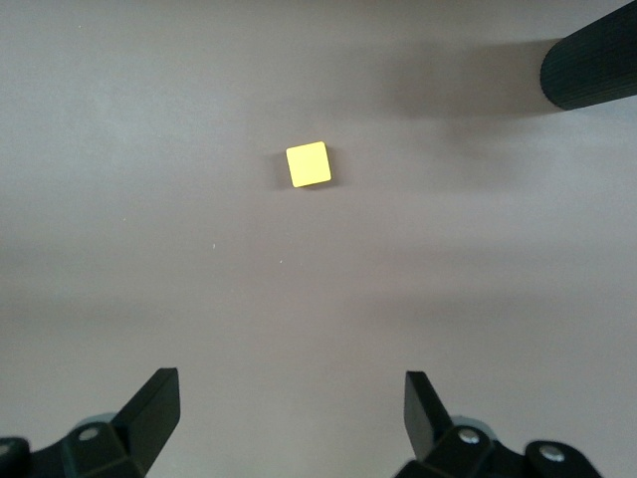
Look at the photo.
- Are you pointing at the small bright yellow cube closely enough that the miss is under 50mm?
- no
